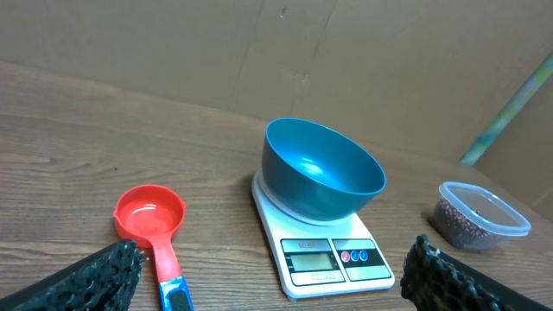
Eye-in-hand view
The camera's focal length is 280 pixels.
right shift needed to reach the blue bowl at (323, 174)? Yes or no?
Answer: yes
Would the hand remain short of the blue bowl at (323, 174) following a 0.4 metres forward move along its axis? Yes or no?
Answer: no
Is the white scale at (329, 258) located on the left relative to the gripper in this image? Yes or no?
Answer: no
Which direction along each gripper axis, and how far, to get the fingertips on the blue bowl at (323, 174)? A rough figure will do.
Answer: It's 3 inches to the right, 6 inches down and 13 inches forward.
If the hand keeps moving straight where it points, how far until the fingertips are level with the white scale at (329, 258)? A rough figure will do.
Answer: Roughly 7 inches ahead of the tips.
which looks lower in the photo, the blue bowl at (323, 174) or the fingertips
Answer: The fingertips are lower in the photo.
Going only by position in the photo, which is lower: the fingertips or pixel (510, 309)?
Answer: Pixel (510, 309) is lower in the photo.
